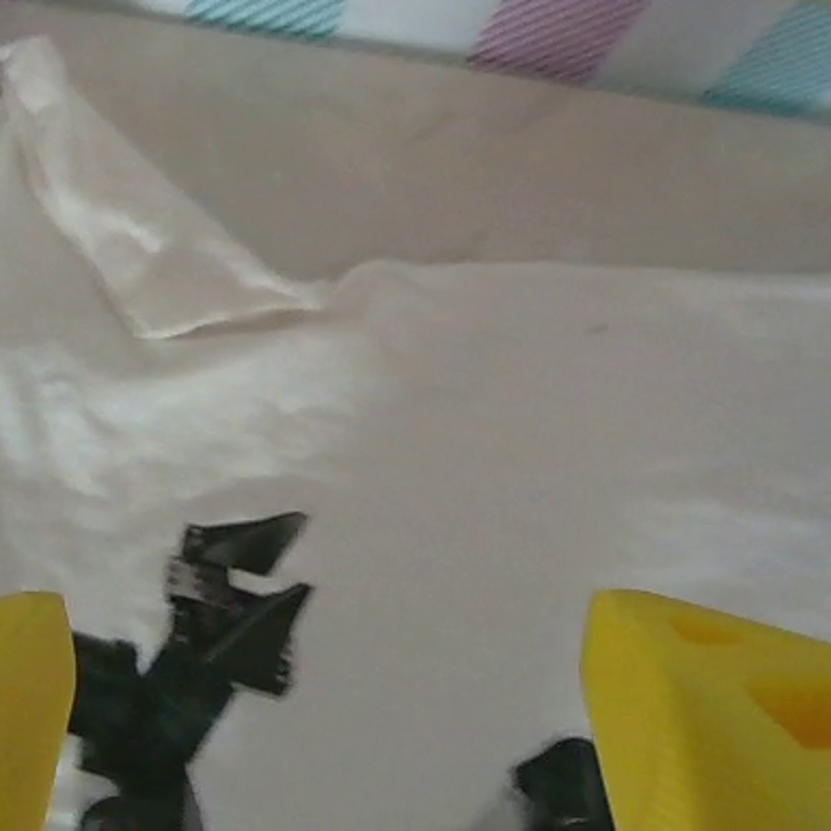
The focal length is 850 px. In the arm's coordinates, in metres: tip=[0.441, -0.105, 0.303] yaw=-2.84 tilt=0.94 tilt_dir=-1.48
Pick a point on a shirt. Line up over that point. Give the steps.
Shirt: pixel (570, 441)
Where the gripper would land: (132, 704)
Gap right in the picture ≈ 0.210 m
Gap up in the picture ≈ 0.122 m
Picture right, in the arm's axes = (cos(yaw), sin(yaw)) = (cos(-2.84), sin(-2.84)) = (-0.955, -0.297)
Picture up, in the arm's axes = (-sin(yaw), cos(yaw)) = (0.297, -0.955)
Move = gap right × picture right + gap up × picture up = 0.210 × (-0.955, -0.297) + 0.122 × (0.297, -0.955) = (-0.164, -0.179) m
New position = tip + move = (0.441, -0.105) + (-0.164, -0.179) = (0.277, -0.284) m
Length of the move = √((-0.164)² + (-0.179)²) = 0.243 m
Lined up before moving (within 0.02 m)? 0.243 ≥ 0.02, so no
